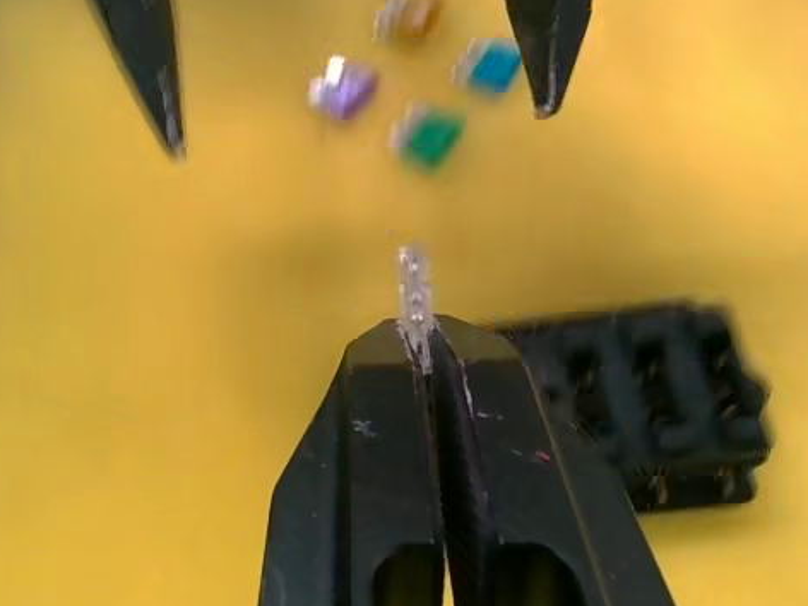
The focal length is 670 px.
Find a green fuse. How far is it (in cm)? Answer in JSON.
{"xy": [428, 130], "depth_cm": 21.1}
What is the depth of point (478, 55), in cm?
22.3
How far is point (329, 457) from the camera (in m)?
0.067
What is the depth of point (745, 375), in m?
0.144
